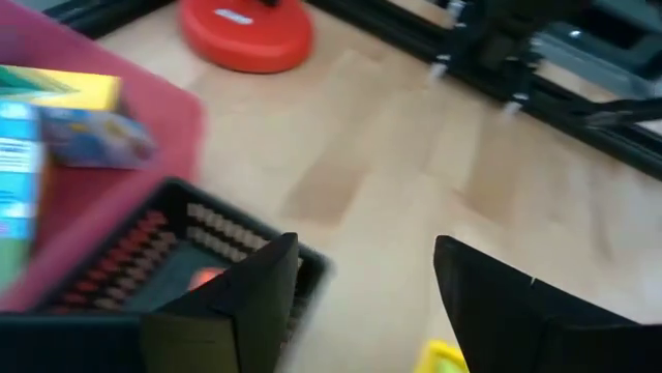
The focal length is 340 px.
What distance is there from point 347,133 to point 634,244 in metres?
0.327

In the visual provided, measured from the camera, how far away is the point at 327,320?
0.231m

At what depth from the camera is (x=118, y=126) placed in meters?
0.204

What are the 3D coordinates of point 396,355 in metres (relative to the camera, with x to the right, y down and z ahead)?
(0.043, 0.113, 0.228)

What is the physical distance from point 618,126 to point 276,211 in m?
0.467

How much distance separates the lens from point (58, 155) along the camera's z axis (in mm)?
228

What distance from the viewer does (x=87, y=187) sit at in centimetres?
23.8

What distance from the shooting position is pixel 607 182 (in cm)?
40.4

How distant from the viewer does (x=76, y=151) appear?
8.78 inches

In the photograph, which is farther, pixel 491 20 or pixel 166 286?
pixel 491 20

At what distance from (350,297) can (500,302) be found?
7.22 inches

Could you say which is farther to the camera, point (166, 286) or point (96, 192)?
point (96, 192)

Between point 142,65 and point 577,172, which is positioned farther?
point 577,172

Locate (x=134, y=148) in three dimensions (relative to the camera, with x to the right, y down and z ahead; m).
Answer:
(-0.130, -0.027, 0.217)

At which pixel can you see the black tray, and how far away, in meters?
(155, 258), 0.214 meters

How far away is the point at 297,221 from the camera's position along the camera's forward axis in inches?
10.59

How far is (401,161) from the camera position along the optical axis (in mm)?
338

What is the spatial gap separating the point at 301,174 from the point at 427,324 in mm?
158
